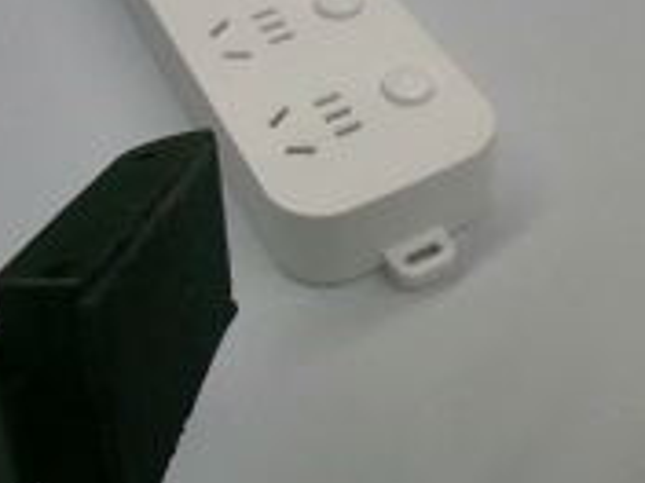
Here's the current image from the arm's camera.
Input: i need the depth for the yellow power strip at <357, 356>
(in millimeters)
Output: no yellow power strip in this image
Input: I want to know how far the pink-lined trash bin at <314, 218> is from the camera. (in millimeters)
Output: no pink-lined trash bin in this image
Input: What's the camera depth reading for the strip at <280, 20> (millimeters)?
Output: ~242 millimeters
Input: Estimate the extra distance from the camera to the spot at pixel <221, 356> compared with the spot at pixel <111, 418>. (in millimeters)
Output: ~137 millimeters
